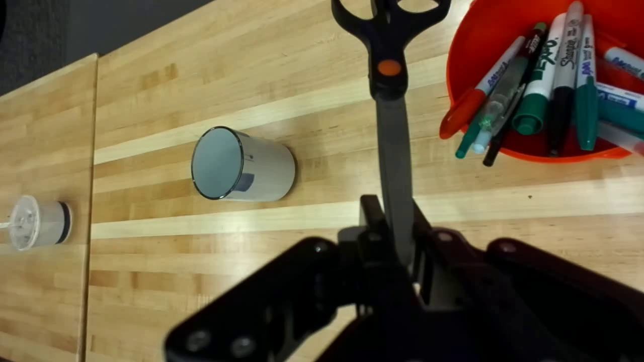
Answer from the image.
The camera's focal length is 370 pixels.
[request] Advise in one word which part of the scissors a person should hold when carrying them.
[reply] Blades
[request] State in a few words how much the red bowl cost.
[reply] Can't tell from the photo.
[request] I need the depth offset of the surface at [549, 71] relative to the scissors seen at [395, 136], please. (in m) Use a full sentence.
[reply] Measured from the camera, the surface at [549, 71] sits behind the scissors seen at [395, 136] by 0.099 m.
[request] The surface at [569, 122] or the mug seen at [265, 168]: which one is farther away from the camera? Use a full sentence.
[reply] Between the surface at [569, 122] and the mug seen at [265, 168], the greater distance from the camera belongs to the mug seen at [265, 168].
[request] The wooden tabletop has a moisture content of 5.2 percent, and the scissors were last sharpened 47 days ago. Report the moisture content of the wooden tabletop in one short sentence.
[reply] The wooden tabletop's moisture content is 5.2 percent.
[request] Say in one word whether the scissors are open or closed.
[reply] Closed
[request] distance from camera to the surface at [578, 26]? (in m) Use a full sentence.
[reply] From the look of it, the surface at [578, 26] is 0.252 m from the camera.
